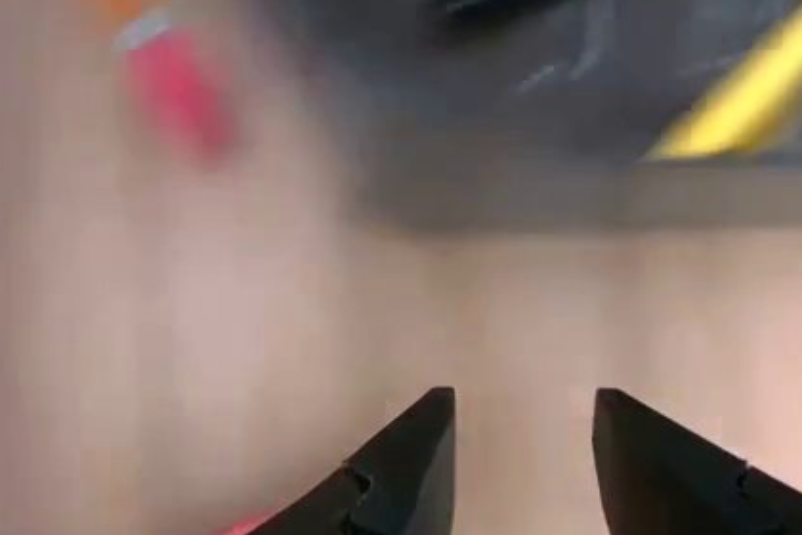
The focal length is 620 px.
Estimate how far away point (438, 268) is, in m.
0.137
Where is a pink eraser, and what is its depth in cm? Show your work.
Location: (178, 92)
Edge pixels: (149, 38), (213, 156)
Apparent span = sqrt((213 - 149)**2 + (156 - 38)**2) = 134 px
Actual span ~ 2.9 cm
Distance = focal length * actual span / apparent span = 620 * 2.9 / 134 = 13.4 cm
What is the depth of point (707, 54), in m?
0.154
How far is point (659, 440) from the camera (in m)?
0.084
